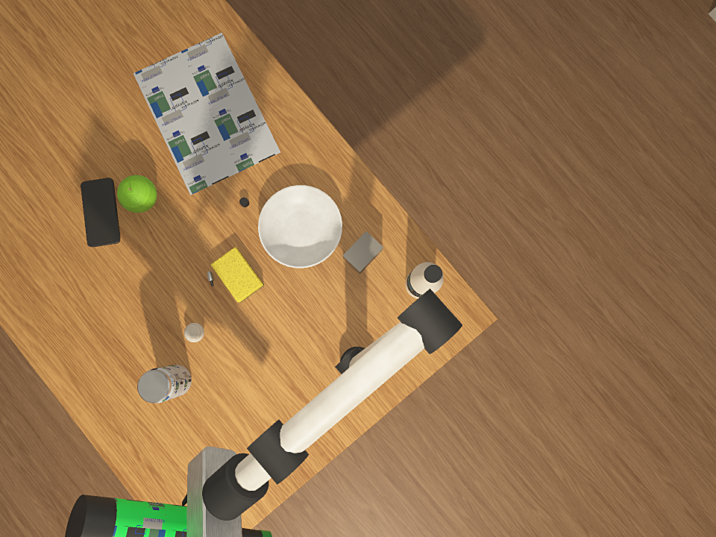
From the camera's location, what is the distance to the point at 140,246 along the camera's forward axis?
4.167 ft

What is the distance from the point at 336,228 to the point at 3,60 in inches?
31.89

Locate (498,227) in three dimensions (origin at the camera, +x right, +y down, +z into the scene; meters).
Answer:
(0.488, -0.141, 2.113)

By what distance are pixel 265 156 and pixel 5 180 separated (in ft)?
1.80

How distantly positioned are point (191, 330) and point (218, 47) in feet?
2.00

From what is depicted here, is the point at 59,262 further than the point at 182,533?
Yes

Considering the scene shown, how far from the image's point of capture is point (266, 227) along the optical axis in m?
1.25

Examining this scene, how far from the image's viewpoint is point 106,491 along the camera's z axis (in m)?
2.02

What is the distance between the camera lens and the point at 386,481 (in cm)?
202.2

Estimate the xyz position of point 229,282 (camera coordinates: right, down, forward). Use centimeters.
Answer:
(-26.1, 2.8, 123.7)

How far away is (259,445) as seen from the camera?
2.433ft

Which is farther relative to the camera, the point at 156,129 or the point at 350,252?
the point at 156,129

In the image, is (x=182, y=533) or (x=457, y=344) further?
(x=457, y=344)

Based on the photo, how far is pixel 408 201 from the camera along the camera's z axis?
6.962ft

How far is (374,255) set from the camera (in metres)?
1.22

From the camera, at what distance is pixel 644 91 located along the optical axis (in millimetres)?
2167

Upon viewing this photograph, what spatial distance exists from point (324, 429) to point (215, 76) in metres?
0.87
